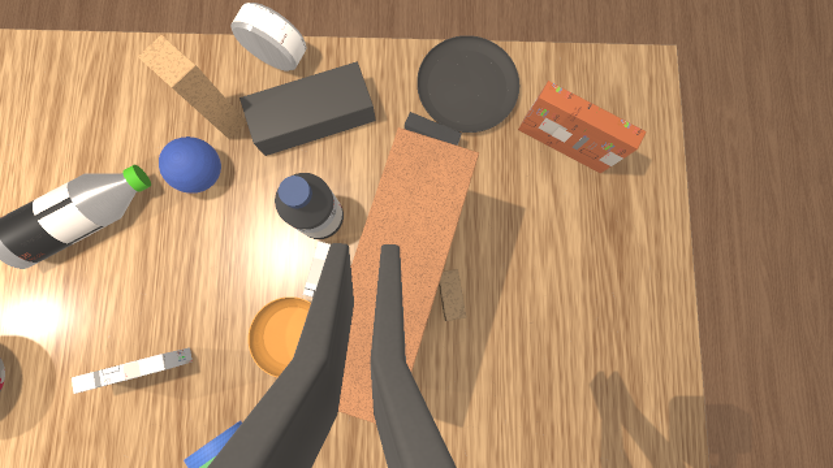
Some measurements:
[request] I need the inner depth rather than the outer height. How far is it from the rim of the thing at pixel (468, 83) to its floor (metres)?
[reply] 0.011 m
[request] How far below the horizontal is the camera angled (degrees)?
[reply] 82 degrees
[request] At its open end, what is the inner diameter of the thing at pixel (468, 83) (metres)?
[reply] 0.131 m
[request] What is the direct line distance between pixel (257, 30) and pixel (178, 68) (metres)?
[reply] 0.112 m
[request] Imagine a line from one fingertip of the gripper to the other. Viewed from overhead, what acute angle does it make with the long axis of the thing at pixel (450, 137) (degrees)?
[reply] 22 degrees
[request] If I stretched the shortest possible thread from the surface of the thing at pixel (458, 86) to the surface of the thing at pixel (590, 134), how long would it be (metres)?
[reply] 0.019 m
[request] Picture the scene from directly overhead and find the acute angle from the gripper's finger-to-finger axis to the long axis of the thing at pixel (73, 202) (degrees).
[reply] 32 degrees
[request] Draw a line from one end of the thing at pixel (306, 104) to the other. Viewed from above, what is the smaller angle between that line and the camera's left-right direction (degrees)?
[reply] 19 degrees
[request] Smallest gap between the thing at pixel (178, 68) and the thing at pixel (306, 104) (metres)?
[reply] 0.009 m
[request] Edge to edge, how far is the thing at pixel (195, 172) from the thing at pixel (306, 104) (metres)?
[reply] 0.048 m
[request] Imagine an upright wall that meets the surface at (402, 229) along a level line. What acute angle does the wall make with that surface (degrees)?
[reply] 90 degrees
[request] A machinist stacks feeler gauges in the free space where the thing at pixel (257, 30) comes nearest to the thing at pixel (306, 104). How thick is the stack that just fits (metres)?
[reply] 0.025 m
